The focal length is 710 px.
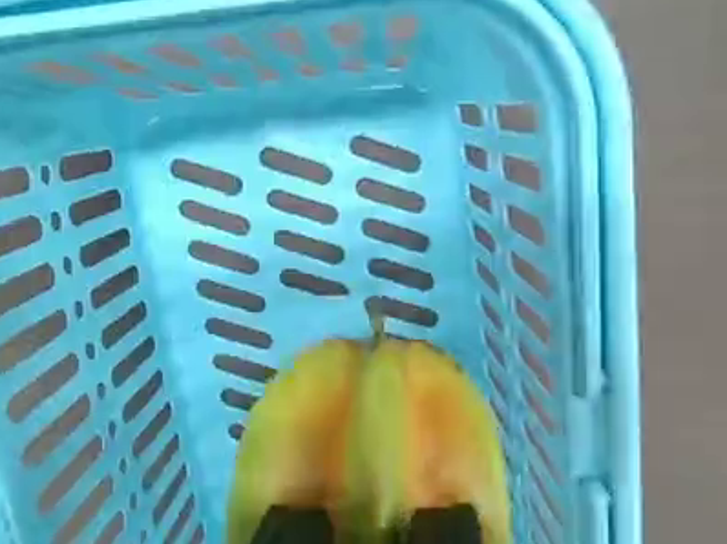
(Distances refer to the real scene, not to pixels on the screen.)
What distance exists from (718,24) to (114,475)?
371 millimetres

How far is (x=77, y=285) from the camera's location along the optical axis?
30.9 centimetres

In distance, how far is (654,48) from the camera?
1.198 feet

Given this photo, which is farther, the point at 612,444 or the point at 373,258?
the point at 373,258

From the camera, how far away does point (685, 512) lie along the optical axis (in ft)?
1.411

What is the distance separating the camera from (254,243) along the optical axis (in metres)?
0.385

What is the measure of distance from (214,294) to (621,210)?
247mm

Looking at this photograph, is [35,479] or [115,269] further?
[115,269]

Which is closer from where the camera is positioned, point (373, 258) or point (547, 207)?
point (547, 207)

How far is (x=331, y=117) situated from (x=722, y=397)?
0.284m

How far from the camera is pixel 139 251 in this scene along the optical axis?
0.376 meters

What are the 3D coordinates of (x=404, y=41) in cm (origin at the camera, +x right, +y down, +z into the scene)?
(1.6, -8.9, 27.9)

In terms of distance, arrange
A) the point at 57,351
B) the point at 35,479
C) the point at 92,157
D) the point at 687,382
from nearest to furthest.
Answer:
the point at 35,479
the point at 57,351
the point at 92,157
the point at 687,382

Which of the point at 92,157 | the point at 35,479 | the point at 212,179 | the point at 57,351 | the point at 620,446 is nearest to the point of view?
the point at 620,446

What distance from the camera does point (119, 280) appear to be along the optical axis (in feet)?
1.154

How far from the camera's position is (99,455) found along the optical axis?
0.307 m

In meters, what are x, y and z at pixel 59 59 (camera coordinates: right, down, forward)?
(-0.091, -0.063, 0.223)

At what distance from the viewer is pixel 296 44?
0.853ft

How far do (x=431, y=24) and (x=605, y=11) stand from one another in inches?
6.85

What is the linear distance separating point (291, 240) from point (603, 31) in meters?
0.224

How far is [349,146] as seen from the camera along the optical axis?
37.2cm

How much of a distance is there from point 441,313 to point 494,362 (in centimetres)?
4.4

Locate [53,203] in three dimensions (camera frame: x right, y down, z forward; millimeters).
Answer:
(-125, -27, 299)
